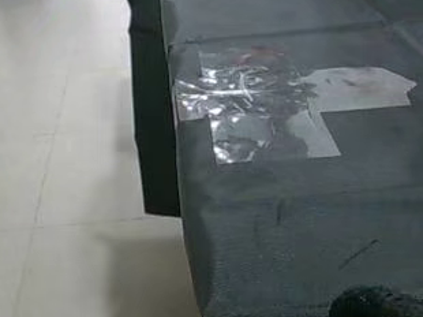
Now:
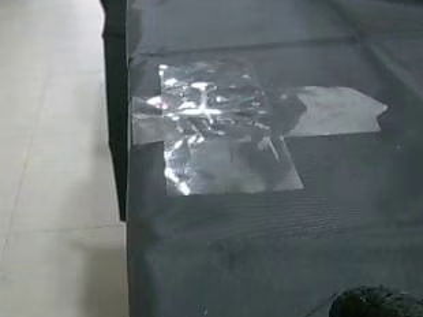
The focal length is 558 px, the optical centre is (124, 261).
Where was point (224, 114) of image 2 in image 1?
[263, 93]
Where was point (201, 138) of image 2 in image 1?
[243, 114]
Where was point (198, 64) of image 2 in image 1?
[234, 50]
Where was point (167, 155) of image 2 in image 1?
[212, 129]
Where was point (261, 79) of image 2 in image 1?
[295, 62]
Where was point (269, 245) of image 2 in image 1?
[312, 202]
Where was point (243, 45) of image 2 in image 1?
[276, 31]
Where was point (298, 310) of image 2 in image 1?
[341, 255]
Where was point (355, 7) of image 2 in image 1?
out of view
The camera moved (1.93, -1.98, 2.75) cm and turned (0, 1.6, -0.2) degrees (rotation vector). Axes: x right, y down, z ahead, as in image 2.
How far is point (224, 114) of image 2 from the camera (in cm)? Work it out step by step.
In image 1: (263, 93)
Lens distortion: small
Corrected for the turn = (263, 93) rotated by (0, -1.6, 0.2) degrees = (247, 95)
Disparity in x = 247 − 224 = 23 px
Pixels from centre = 247 − 124 = 123 px
Depth = (focal length × move right − pixels from centre × move ahead) / disparity = (558 × 1.93 − 123 × 2.75) / 23 = (1076.94 − 338.25) / 23 = 738.69 / 23 = 32.1 cm
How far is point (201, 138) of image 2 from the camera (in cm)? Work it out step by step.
In image 1: (243, 114)
Lens distortion: small
Corrected for the turn = (243, 114) rotated by (0, -1.6, 0.2) degrees = (227, 115)
Disparity in x = 227 − 201 = 26 px
Pixels from centre = 227 − 124 = 103 px
Depth = (focal length × move right − pixels from centre × move ahead) / disparity = (558 × 1.93 − 103 × 2.75) / 26 = (1076.94 − 283.25) / 26 = 793.69 / 26 = 30.5 cm
